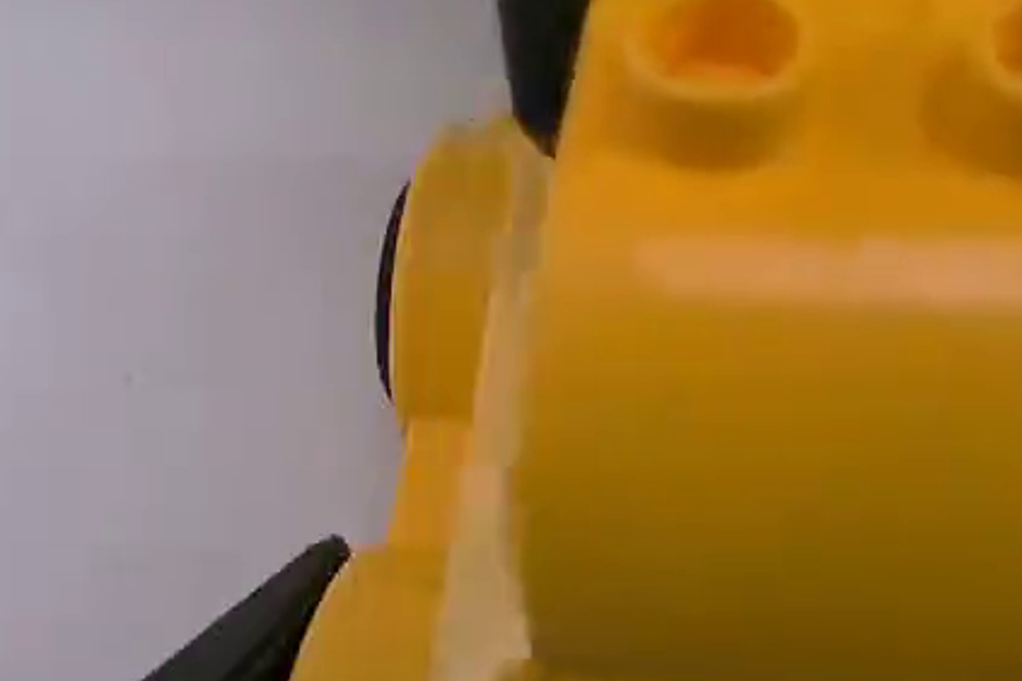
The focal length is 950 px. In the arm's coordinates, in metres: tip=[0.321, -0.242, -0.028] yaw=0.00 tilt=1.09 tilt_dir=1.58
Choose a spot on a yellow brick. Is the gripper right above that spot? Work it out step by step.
Yellow brick: at (892, 450)
Where the gripper would land: (653, 585)
Offset right in the image ≈ 0.012 m
Offset up in the image ≈ -0.012 m (measured parallel to the ground, though from here the point appears above the landing spot)
Image right, in the arm's axes = (cos(yaw), sin(yaw)) = (cos(0.00), sin(0.00)) = (1.000, 0.000)
Image up, in the arm's axes = (-sin(yaw), cos(yaw)) = (0.000, 1.000)
Move = offset right × image right + offset up × image up = 0.012 × (1.000, 0.000) + (-0.012) × (0.000, 1.000) = (0.012, -0.012) m
Target = tip + move = (0.321, -0.242) + (0.012, -0.012) = (0.333, -0.254) m
Distance to move = √(0.012² + (-0.012)²) = 0.017 m
Lined up (within 0.02 m)? 0.017 < 0.02, so yes
